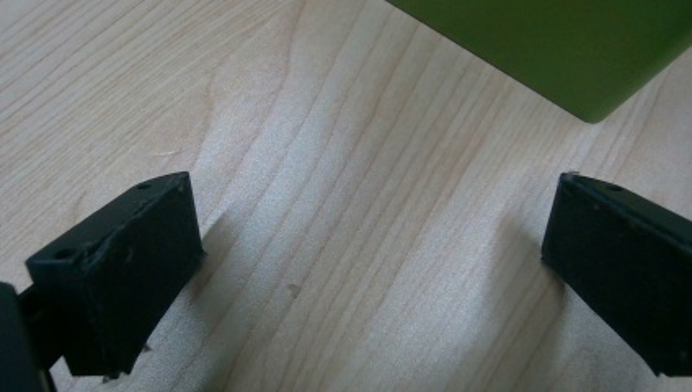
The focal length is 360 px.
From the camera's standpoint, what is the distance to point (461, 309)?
9.0cm

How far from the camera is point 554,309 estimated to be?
90 mm

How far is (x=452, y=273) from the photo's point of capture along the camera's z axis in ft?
0.305

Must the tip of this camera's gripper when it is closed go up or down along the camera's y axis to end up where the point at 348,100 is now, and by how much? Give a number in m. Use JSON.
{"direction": "up", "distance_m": 0.033}

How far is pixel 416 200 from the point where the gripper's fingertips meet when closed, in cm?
1.5

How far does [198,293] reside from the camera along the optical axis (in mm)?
90

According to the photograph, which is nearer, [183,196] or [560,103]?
[183,196]

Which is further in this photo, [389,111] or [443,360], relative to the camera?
[389,111]

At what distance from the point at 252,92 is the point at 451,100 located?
0.210 feet

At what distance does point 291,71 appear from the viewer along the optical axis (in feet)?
0.386

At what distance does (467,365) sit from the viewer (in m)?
0.085

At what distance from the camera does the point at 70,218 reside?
3.85 inches

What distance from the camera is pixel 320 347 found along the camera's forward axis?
0.282 ft

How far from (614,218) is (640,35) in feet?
0.178

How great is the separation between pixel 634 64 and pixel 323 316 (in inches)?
4.07

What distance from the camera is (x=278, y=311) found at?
0.089 metres

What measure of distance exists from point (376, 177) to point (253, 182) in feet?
0.116

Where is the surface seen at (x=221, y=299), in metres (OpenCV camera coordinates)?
(-0.032, 0.026, 0.090)

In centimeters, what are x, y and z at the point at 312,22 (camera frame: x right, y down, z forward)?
(-1.2, -6.2, 12.6)

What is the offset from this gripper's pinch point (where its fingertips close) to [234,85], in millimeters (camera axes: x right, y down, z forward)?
(-46, -38, 4)

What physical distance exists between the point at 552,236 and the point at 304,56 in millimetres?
92

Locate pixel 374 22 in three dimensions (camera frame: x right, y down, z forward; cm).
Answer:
(1.0, -6.2, 12.6)

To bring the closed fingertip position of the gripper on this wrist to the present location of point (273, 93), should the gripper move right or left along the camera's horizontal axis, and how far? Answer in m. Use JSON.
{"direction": "left", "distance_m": 0.033}

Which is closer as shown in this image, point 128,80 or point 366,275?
point 366,275

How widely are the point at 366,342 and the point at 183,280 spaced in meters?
0.045
